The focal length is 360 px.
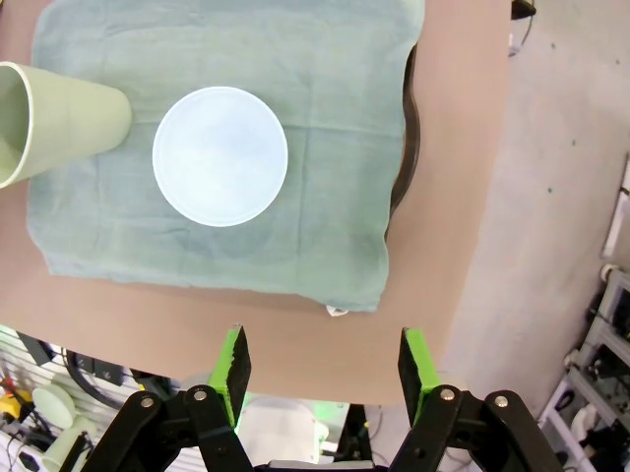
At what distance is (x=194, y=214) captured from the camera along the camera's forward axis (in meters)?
0.292

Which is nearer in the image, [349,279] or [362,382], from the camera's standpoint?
[349,279]

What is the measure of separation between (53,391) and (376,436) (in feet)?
5.030

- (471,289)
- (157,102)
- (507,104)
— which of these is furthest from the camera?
(471,289)

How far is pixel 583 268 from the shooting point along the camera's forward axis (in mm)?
1359

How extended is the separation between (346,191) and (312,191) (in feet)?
0.107

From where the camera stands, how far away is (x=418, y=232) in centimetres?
35.6

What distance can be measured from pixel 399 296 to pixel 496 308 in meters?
1.274

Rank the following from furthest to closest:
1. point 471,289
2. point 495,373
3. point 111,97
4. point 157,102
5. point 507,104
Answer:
1. point 495,373
2. point 471,289
3. point 507,104
4. point 157,102
5. point 111,97

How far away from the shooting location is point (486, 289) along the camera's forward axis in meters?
1.387

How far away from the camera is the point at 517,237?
1.318 m

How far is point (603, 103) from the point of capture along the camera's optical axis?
3.678ft

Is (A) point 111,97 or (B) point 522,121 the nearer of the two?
(A) point 111,97

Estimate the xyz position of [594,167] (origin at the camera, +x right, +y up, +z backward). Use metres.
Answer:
(1.226, 0.331, -1.213)

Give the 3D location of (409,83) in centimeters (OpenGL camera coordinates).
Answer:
(8.3, 14.1, -28.7)

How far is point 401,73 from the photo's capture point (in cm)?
29.3

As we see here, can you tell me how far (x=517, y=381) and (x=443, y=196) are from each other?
66.70 inches

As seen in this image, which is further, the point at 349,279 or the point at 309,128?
the point at 349,279

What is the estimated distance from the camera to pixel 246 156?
28.5cm

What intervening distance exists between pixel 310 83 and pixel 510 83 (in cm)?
120.2

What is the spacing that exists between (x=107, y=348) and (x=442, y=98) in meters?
0.491

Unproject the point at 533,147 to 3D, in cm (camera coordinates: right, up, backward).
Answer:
(85.9, 37.9, -120.1)

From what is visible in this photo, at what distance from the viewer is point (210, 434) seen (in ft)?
0.280
